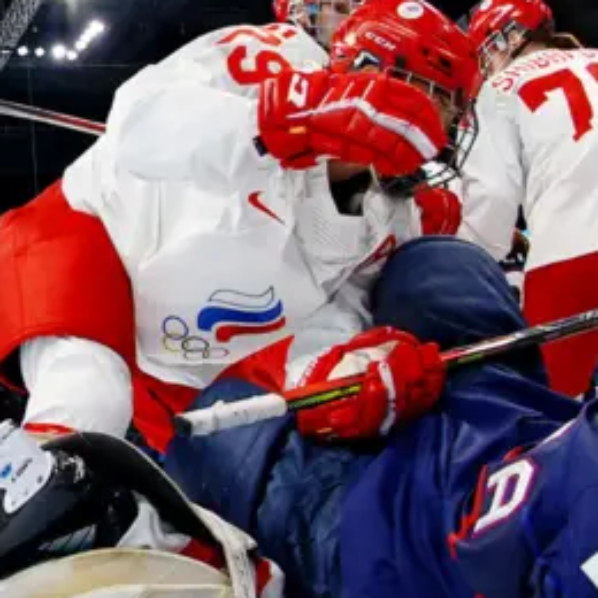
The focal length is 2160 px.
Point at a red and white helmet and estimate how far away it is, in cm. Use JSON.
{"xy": [417, 63], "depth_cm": 286.1}
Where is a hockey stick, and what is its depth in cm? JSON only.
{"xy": [353, 382], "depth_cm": 267.0}
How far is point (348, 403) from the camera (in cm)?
265.7
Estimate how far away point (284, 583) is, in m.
2.662
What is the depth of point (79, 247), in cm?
302.4
